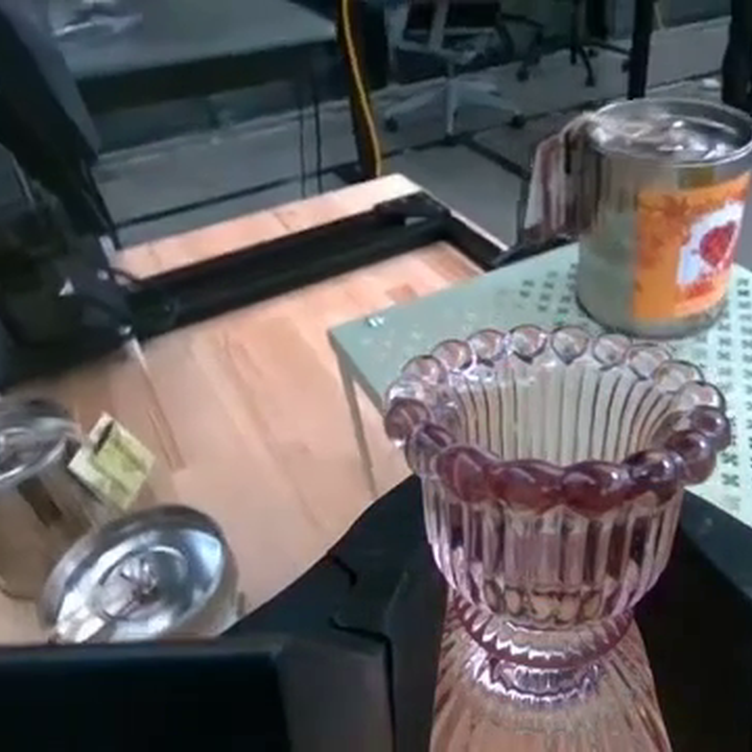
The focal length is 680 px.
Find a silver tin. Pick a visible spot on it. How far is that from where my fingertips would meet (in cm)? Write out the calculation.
Where the fingertips would meet: pixel (545, 491), depth ≈ 10.9 cm
Silver tin: pixel (143, 583), depth ≈ 29.0 cm
Ahead = object depth - fingertip depth = 29.0 - 10.9 = 18.1 cm
Right of the fingertips ≈ -15.6 cm
Down from the fingertips ≈ 7.1 cm
Straight-line distance = √(ahead² + right² + down²) = √(18.1² + (-15.6)² + 7.1²) = 24.9 cm
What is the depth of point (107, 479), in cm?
37.1
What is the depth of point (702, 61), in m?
3.820
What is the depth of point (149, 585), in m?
0.290
